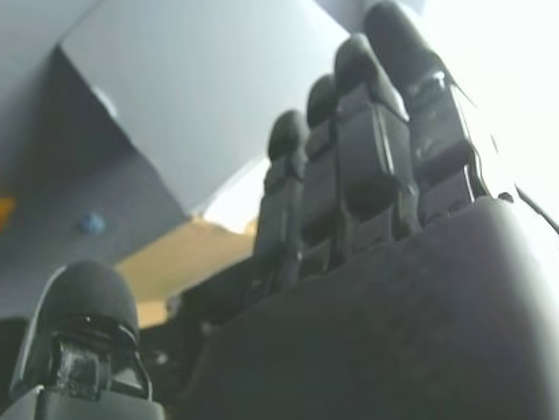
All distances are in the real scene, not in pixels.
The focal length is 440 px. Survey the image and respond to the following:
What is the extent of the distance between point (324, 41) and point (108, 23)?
0.151m

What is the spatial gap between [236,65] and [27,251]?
35.5cm

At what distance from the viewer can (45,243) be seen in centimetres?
50.0

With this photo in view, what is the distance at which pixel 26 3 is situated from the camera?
10.93 inches

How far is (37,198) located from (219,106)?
25.7 centimetres

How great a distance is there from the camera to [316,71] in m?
0.255

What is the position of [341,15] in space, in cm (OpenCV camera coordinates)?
(7.1, -22.2, 50.2)

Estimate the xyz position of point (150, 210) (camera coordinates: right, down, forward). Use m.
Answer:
(-0.169, 0.001, 0.593)

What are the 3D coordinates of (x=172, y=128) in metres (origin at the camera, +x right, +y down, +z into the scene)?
(-0.066, -0.051, 0.276)

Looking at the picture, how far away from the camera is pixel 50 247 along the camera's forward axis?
0.512 meters

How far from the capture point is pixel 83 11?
30.6 centimetres

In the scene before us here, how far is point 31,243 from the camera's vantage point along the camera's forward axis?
1.587ft

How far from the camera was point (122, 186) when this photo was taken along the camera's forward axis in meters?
0.504

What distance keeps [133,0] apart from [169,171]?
12.4 centimetres

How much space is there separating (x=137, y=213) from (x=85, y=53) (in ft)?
0.974

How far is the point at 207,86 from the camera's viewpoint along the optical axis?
0.898 ft

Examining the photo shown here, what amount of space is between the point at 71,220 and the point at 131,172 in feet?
0.273

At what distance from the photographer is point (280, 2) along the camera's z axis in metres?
0.269
